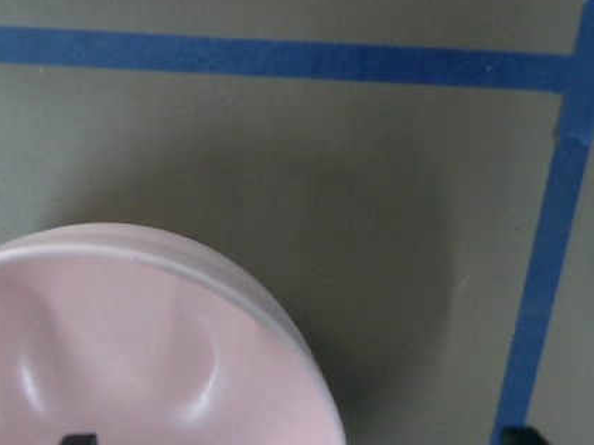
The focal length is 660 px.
Range to point (79, 281) (mm)?
Answer: Somewhere near 188 millimetres.
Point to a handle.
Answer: I can't find the handle in this picture.
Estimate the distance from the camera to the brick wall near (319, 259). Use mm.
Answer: I can't tell, because I don't see any brick wall.
How far off is the bowl near (101, 390) from whoever took this picture (mm)?
Answer: 206 millimetres.
Point (64, 161) is how far from point (53, 327) (mm)?
Answer: 54 millimetres
